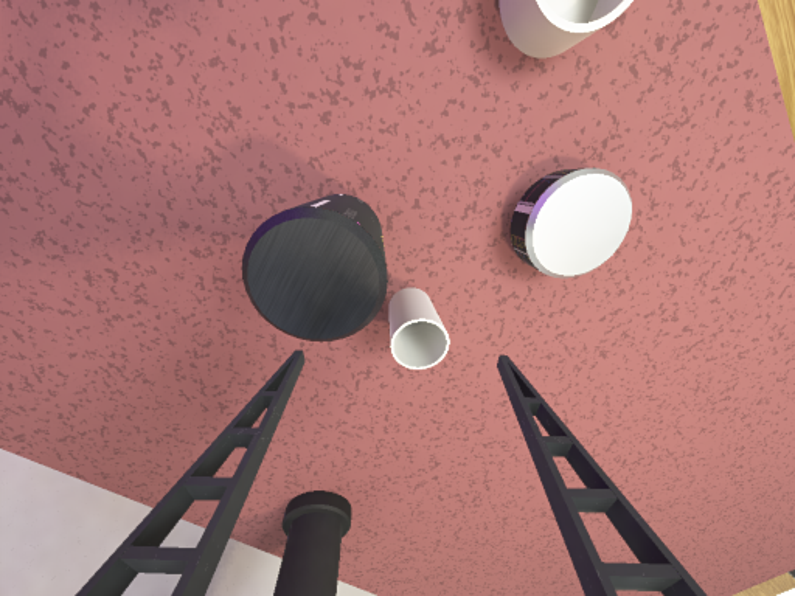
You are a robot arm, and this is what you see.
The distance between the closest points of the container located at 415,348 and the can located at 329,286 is 4cm.
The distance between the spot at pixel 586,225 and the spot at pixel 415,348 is 17cm.
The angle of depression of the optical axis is 66 degrees.
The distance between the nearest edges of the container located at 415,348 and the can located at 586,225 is 9cm.
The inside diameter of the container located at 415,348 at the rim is 4cm.
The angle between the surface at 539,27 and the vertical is 1 degree.
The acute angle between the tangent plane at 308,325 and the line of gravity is 90 degrees.
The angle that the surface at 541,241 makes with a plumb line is 88 degrees.
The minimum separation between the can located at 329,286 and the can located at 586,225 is 11cm.
